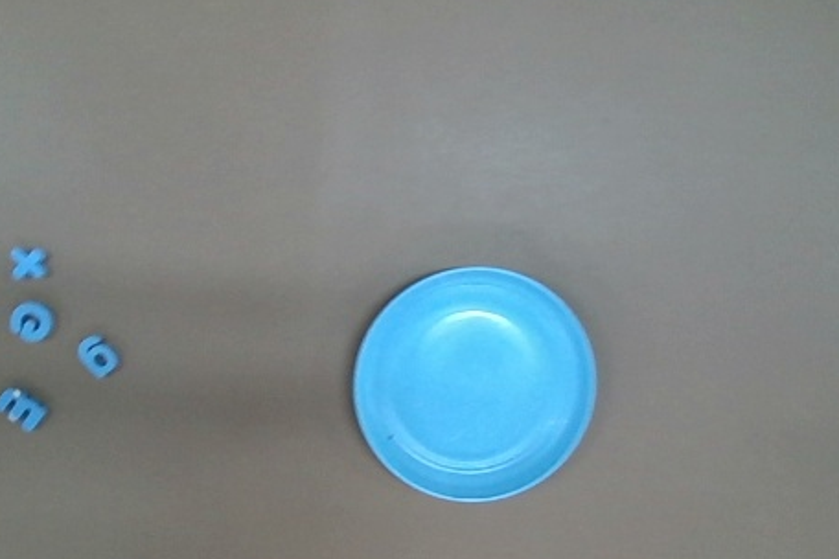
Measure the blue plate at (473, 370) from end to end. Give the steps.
Actual size ≈ 19.8 cm
Opposite edges: (421, 490), (528, 278)
Size in the image = √((528 - 421)² + (490 - 278)²) = 237 px
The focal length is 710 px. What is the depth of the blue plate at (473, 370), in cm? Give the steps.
Distance from the camera = focal length · actual size / size in the image = 710 · 19.8 / 237 = 59.3 cm
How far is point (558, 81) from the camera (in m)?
0.572
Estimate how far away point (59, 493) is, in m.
0.609
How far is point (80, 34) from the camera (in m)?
0.553
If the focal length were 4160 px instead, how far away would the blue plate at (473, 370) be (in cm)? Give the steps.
Distance from the camera = focal length · actual size / size in the image = 4160 · 19.8 / 237 = 347.5 cm
